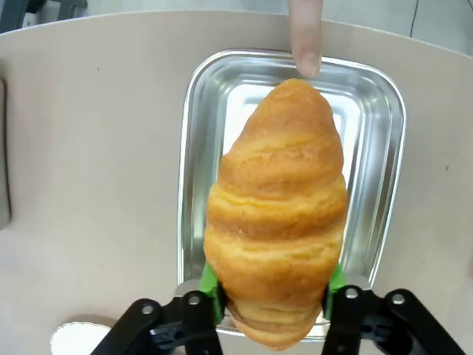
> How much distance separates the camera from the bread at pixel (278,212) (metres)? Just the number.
0.103
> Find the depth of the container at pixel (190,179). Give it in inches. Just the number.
7.1
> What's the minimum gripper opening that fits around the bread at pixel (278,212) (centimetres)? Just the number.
5.4
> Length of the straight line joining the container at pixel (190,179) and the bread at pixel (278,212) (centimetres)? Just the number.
9.2
